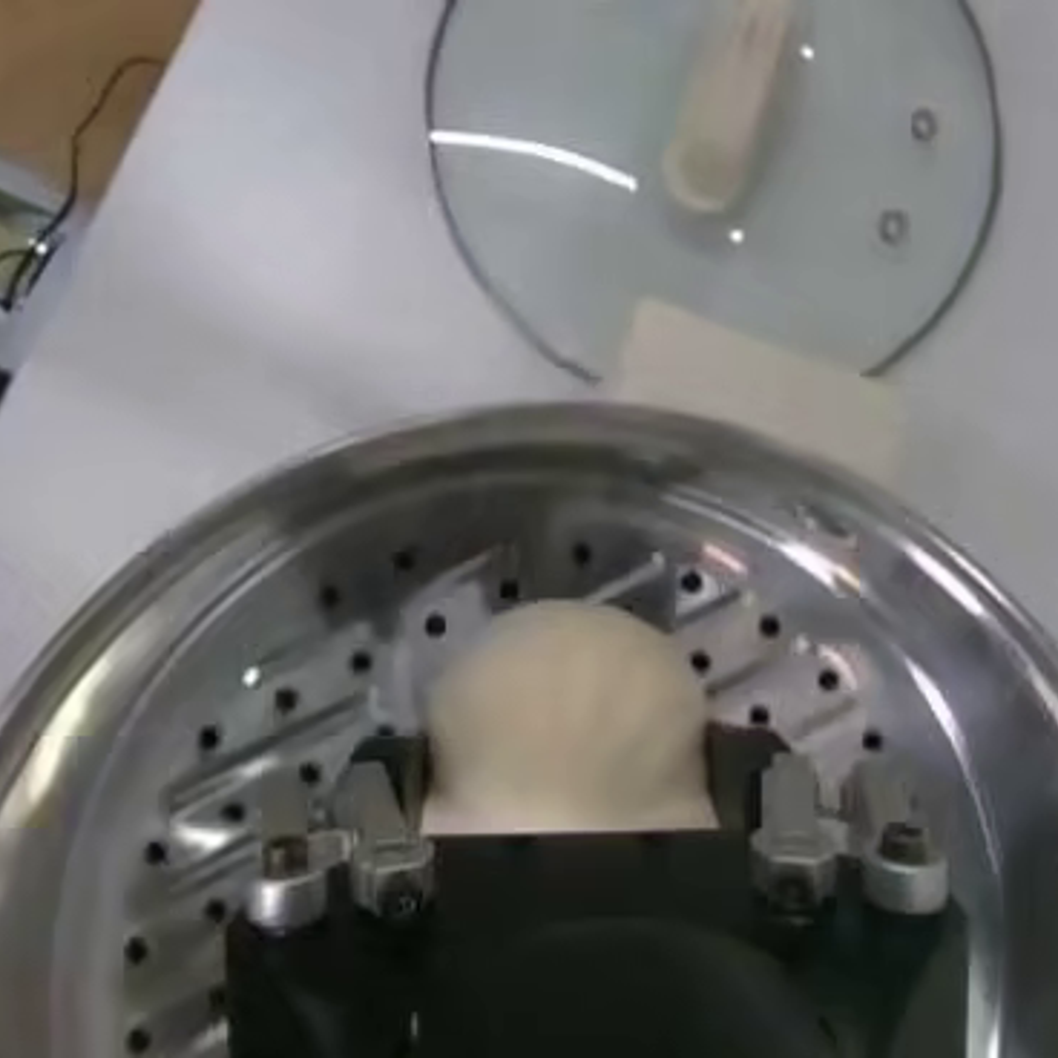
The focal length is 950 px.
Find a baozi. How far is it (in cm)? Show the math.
Position in the image: (564, 708)
Edges: (430, 719), (709, 714)
Span in pixels = sqrt((709 - 430)^2 + (719 - 714)^2) = 279 px
Actual span ≈ 6.9 cm
Distance from the camera = focal length * actual span / span in pixels = 950 * 6.9 / 279 = 23.5 cm
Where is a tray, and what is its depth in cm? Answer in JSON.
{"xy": [208, 829], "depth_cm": 28.3}
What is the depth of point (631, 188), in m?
0.461
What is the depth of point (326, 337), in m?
0.446
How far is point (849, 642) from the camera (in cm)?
28.3
